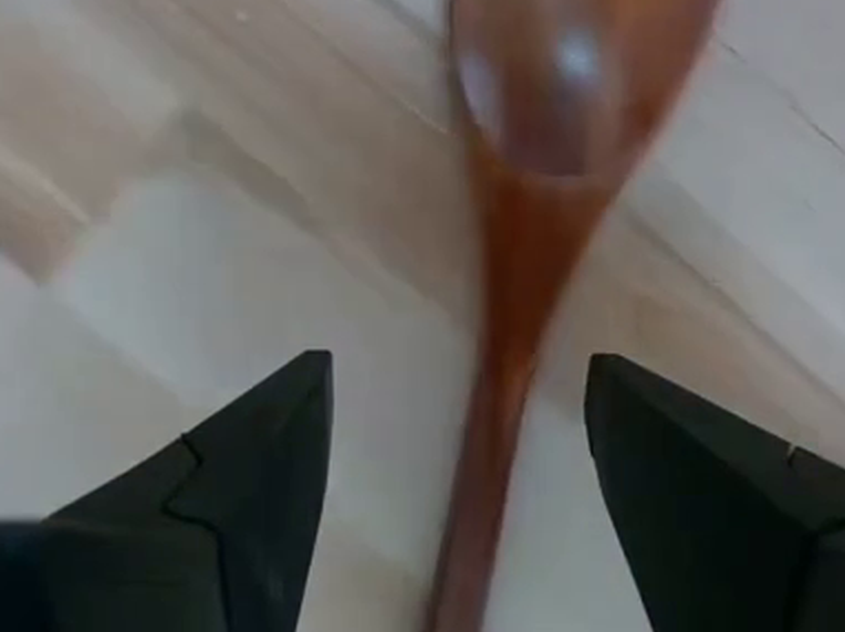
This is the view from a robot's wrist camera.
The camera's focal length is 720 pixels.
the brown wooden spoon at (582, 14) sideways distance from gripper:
1.9 centimeters right
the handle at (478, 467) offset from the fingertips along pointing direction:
1.5 centimeters
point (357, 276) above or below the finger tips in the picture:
above
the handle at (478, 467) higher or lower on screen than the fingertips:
lower
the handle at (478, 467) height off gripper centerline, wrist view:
2.6 centimeters down
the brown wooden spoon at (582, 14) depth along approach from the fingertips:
2.5 centimeters
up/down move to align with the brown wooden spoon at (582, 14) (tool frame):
5.2 centimeters up
